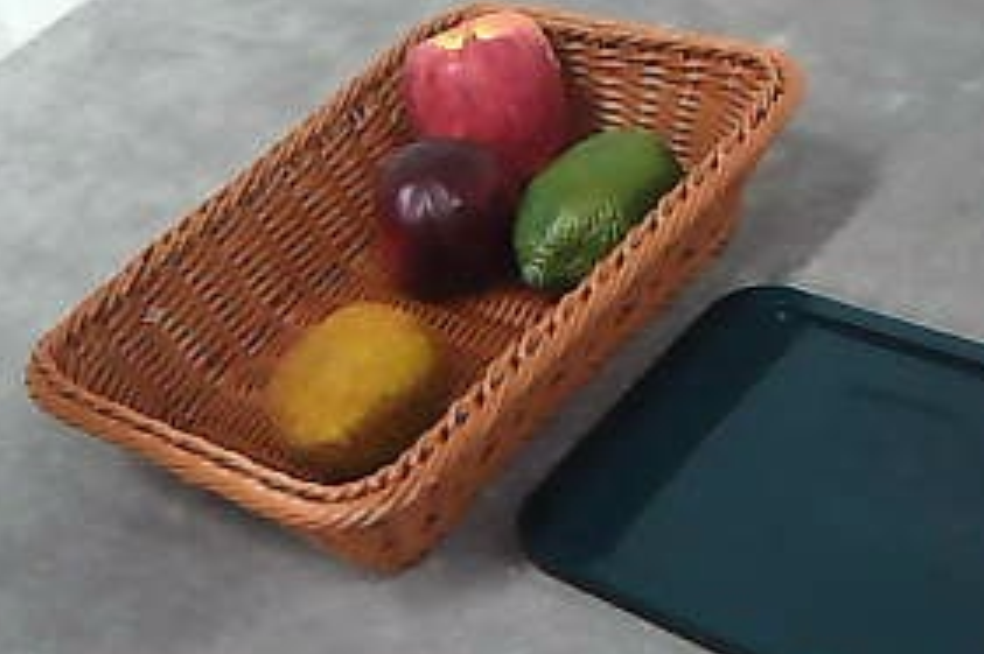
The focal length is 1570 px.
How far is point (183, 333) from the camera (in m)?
0.64
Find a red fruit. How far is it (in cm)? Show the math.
Position in the image: (477, 78)
Edge pixels: (419, 132), (558, 74)
Apparent span = √((558 − 419)² + (132 − 74)²) = 151 px
Actual span ≈ 6.2 cm
Distance from the camera = focal length × actual span ÷ apparent span = 1570 × 6.2 ÷ 151 = 64.5 cm
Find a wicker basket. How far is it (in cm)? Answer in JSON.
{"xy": [159, 365], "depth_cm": 63.5}
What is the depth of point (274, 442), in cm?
61.9
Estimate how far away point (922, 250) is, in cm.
62.5
